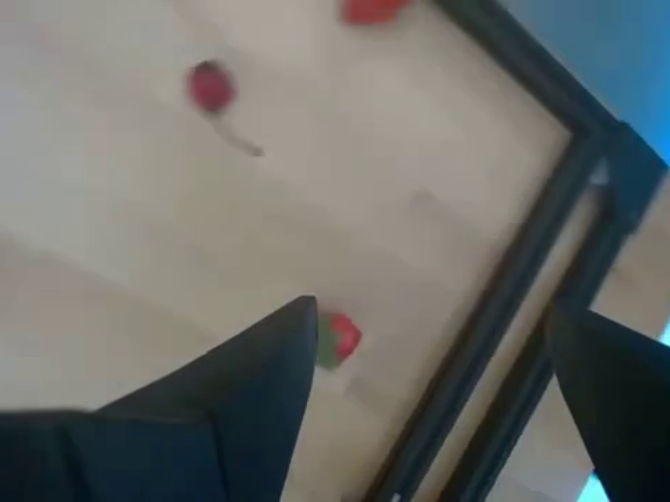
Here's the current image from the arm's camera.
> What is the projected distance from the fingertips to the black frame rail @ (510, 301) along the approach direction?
17.4 cm
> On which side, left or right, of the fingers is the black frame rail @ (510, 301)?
right
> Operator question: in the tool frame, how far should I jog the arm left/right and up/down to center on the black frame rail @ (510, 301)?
6.6 cm right and 8.4 cm down
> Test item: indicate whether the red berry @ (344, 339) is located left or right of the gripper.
left
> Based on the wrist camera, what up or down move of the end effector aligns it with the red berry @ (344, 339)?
9.0 cm down
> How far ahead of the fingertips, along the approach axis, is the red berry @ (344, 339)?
13.6 cm
